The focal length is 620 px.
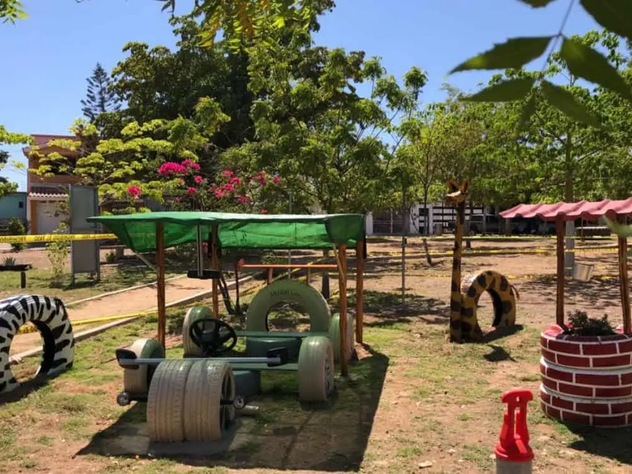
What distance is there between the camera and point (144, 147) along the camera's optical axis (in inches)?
887

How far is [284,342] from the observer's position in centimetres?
749

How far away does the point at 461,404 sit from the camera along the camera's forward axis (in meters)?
6.26

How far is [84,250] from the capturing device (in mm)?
15841

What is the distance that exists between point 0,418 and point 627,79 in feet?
21.3

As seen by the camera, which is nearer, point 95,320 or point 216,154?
point 95,320

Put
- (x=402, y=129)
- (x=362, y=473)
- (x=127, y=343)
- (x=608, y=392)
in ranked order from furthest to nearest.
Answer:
(x=402, y=129) > (x=127, y=343) > (x=608, y=392) > (x=362, y=473)

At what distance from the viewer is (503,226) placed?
43707mm

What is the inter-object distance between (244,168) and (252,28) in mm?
15555

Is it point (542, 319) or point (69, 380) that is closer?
point (69, 380)

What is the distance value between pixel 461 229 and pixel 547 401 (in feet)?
12.9

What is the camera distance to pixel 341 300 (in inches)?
280

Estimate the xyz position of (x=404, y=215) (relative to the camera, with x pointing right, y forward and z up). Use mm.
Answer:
(2341, 16478, 570)

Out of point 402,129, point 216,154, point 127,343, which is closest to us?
point 127,343

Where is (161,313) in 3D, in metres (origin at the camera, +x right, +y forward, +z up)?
(-1.92, 7.65, -0.95)

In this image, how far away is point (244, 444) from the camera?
207 inches

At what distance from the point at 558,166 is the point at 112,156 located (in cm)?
1512

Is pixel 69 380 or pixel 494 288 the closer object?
pixel 69 380

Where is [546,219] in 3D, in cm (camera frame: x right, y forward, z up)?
(284, 771, 21)

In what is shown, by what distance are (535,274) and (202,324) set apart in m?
12.8

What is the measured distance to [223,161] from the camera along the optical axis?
20.3 m

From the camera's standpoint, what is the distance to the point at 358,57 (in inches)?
613

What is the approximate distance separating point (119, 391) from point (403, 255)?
752cm
